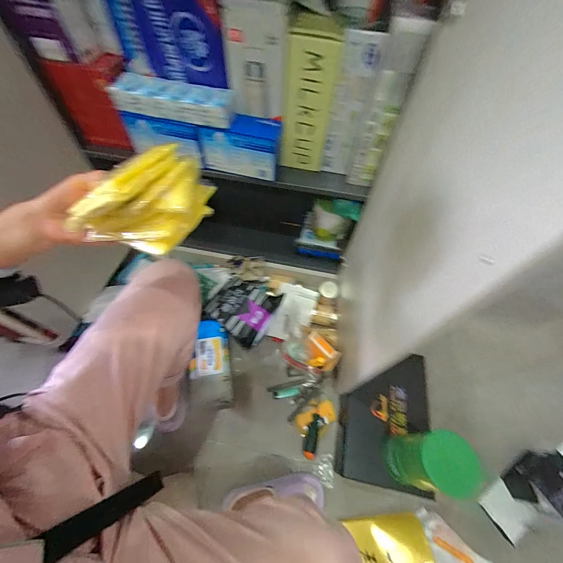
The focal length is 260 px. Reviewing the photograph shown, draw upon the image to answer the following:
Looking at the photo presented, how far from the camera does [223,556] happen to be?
298mm

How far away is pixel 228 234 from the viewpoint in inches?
39.96

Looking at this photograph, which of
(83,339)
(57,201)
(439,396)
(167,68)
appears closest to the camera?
(57,201)

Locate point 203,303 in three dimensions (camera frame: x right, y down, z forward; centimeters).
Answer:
(-25.3, 7.1, 86.0)

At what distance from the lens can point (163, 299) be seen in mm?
475

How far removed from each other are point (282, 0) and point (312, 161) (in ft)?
0.961

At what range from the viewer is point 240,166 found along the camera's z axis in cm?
65.3

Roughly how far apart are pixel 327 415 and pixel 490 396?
534 millimetres

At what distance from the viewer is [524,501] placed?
678mm

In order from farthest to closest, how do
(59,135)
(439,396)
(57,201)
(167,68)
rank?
(439,396), (59,135), (167,68), (57,201)

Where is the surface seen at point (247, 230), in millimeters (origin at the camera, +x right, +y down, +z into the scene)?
(-131, -195, 1018)

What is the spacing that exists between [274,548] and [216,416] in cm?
53.0

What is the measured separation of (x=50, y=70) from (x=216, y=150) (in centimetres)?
38.5

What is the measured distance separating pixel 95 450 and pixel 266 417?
47.4 centimetres

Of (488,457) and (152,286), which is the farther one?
(488,457)

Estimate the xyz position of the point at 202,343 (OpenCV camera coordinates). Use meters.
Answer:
(-0.242, 0.190, 0.808)

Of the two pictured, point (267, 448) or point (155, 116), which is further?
point (267, 448)

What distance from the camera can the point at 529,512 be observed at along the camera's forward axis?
26.61 inches

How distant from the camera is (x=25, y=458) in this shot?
335 millimetres

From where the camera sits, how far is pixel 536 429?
0.767 meters

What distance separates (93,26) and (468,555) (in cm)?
136.3

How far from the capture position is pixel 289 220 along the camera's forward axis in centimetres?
102.6

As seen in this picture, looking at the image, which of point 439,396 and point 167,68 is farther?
point 439,396
